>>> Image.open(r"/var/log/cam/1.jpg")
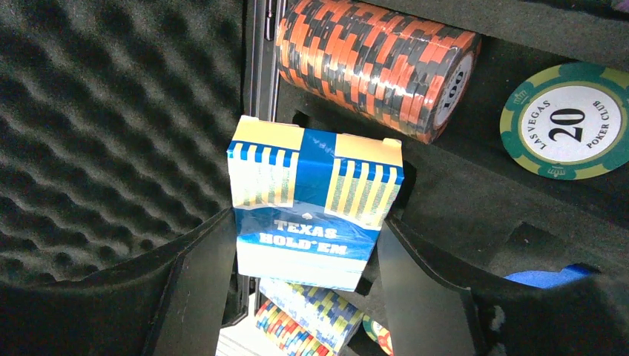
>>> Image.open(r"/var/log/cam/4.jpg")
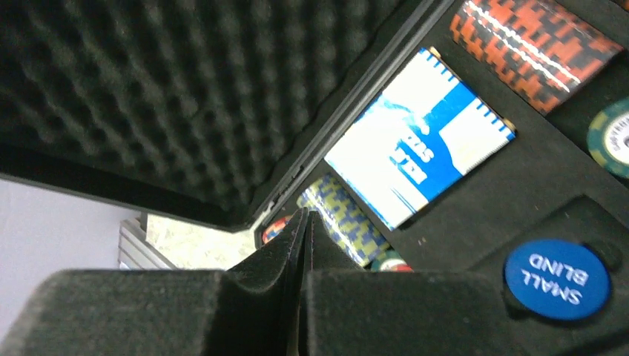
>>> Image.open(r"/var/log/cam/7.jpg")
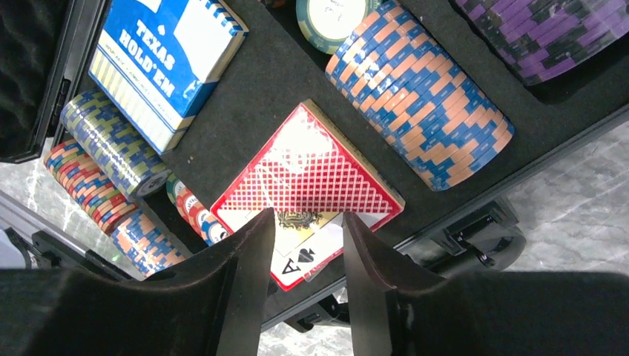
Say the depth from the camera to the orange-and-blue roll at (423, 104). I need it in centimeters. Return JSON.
{"result_cm": 11.3}
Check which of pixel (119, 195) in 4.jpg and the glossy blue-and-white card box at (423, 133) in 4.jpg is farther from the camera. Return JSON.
{"result": "pixel (119, 195) in 4.jpg"}
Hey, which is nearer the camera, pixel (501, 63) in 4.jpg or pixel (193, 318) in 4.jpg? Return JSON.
{"result": "pixel (193, 318) in 4.jpg"}
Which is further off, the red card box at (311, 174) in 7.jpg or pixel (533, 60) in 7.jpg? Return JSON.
{"result": "red card box at (311, 174) in 7.jpg"}
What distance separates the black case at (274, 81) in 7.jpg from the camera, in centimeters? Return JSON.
{"result_cm": 14.9}
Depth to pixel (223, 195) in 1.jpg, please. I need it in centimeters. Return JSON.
{"result_cm": 21.6}
